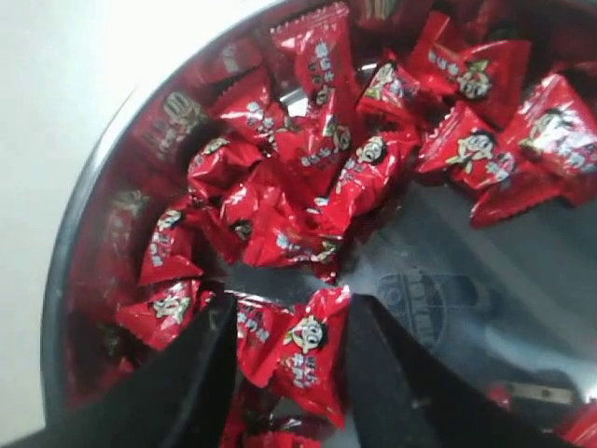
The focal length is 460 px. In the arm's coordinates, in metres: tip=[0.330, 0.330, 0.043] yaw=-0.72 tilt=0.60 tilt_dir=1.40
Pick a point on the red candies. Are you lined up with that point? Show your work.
Red candies: at (300, 346)
Spot straight below the gripper: (329, 315)
Gap right in the image ≈ -0.008 m
Gap up in the image ≈ -0.010 m
Image right, in the arm's axes = (cos(yaw), sin(yaw)) = (cos(-0.72), sin(-0.72)) = (0.752, -0.659)
Image up, in the arm's axes = (-sin(yaw), cos(yaw)) = (0.659, 0.752)
Move = gap right · image right + gap up · image up = -0.008 · (0.752, -0.659) + (-0.010) · (0.659, 0.752) = (-0.013, -0.002) m
Goal = tip + move = (0.330, 0.330) + (-0.013, -0.002) = (0.317, 0.328) m
Length of the move = √((-0.013)² + (-0.002)²) = 0.013 m
Lined up (within 0.02 m)? 0.013 < 0.02, so yes
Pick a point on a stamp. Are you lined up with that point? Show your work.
Stamp: at (420, 309)
Spot straight below the gripper: (329, 315)
Gap right in the image ≈ 0.029 m
Gap up in the image ≈ 0.002 m
Image right, in the arm's axes = (cos(yaw), sin(yaw)) = (cos(-0.72), sin(-0.72)) = (0.752, -0.659)
Image up, in the arm's axes = (-sin(yaw), cos(yaw)) = (0.659, 0.752)
Move = gap right · image right + gap up · image up = 0.029 · (0.752, -0.659) + 0.002 · (0.659, 0.752) = (0.023, -0.018) m
Goal = tip + move = (0.330, 0.330) + (0.023, -0.018) = (0.353, 0.312) m
Length of the move = √(0.023² + (-0.018)²) = 0.029 m
Lined up (within 0.02 m)? 0.029 ≥ 0.02, so no
